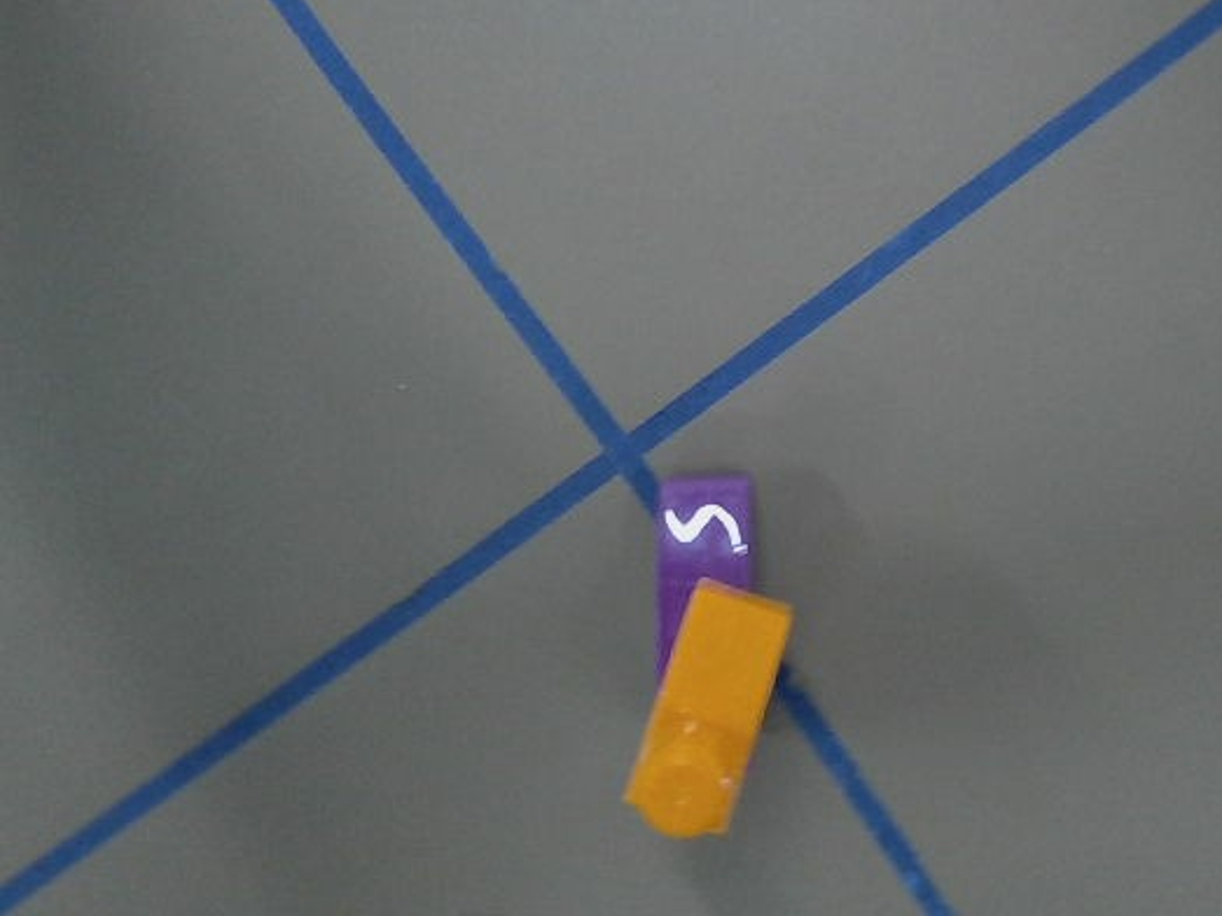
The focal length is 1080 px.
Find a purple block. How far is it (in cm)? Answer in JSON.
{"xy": [704, 517], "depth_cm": 36.6}
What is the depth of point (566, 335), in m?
0.394
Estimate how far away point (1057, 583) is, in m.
0.382
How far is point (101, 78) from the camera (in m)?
0.405
